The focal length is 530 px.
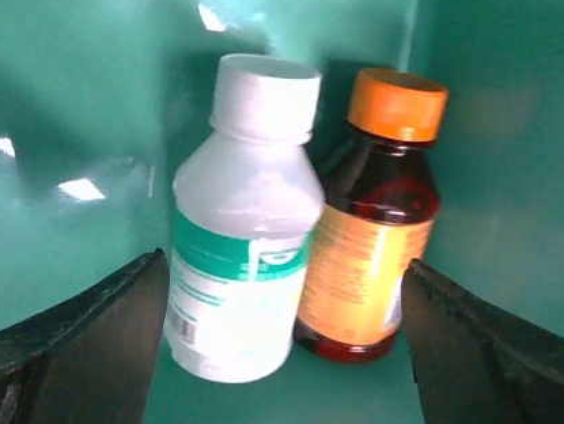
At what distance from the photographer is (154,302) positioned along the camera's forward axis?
13.4 cm

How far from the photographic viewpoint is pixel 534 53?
0.457 feet

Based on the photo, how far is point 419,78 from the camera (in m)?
0.177

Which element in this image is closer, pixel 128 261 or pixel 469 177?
pixel 469 177

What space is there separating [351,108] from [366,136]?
0.011m

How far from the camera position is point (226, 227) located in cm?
15.3

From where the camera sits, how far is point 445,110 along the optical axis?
0.175 metres

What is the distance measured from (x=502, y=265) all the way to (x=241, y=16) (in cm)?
11.0

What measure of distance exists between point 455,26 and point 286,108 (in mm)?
66

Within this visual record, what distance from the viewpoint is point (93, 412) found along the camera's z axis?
0.095m

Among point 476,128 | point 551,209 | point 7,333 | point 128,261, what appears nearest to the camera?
point 7,333

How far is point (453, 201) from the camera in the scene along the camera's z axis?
0.577 feet

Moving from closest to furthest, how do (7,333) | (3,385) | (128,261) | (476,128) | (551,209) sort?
(3,385)
(7,333)
(551,209)
(476,128)
(128,261)

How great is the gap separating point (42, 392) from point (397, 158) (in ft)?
0.406

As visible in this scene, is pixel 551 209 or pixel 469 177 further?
pixel 469 177

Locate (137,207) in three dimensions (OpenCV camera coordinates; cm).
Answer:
(-4.9, -0.2, 18.1)

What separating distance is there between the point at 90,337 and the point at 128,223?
9.3cm

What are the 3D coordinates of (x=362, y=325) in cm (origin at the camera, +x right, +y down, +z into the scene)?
(2.7, 3.9, 18.3)

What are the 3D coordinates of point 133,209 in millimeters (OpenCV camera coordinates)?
(-50, -1, 181)

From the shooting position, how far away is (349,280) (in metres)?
0.175

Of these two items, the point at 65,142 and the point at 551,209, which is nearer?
the point at 551,209

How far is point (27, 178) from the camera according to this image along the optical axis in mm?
164
